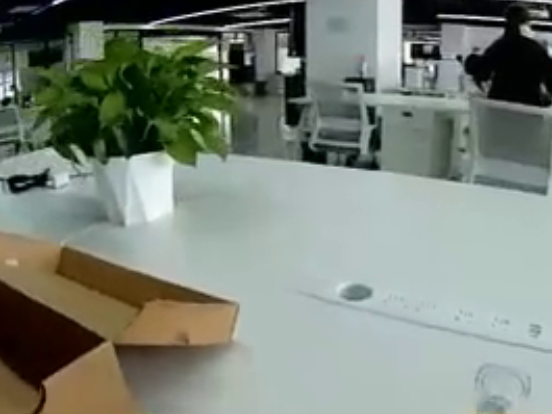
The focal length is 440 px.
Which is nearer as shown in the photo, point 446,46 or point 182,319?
point 182,319

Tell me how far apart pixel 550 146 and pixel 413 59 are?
4633mm

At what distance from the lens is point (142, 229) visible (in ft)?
2.440

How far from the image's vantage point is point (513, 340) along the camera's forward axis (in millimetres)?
387

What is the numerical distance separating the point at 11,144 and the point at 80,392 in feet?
21.027

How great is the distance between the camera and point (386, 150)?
329.4cm

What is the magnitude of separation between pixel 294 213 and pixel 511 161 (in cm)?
153.4

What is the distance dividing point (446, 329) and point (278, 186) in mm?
599

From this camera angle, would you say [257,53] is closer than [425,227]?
No

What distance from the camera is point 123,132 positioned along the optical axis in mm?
688

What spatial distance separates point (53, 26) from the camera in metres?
6.089

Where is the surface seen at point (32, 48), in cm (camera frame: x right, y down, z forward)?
(-396.7, -257.8, 599.5)

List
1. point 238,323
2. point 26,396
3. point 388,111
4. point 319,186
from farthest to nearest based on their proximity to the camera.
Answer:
point 388,111 > point 319,186 > point 238,323 > point 26,396

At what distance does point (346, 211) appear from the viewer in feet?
2.604

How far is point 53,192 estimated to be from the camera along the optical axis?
1.035 m

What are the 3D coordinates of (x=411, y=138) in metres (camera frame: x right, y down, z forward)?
(1.011, -0.527, 3.174)

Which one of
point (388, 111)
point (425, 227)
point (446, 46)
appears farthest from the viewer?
point (446, 46)

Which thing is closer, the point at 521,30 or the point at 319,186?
the point at 319,186

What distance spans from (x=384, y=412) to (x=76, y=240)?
59.7 cm

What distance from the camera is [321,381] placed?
360 mm

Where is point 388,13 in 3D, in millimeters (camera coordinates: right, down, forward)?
(1493, -2690, 5495)

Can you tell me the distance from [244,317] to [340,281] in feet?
0.447

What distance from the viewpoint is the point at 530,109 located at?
1.653 m
